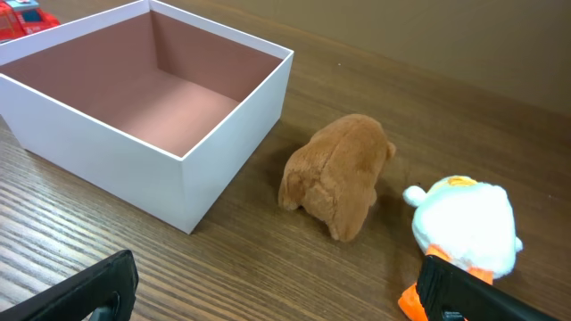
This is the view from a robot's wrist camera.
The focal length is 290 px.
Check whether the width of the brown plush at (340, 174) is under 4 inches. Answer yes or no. yes
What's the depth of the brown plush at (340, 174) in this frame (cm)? 22
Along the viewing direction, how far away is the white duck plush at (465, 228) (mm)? 222
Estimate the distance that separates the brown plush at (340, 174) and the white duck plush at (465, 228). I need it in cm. 11
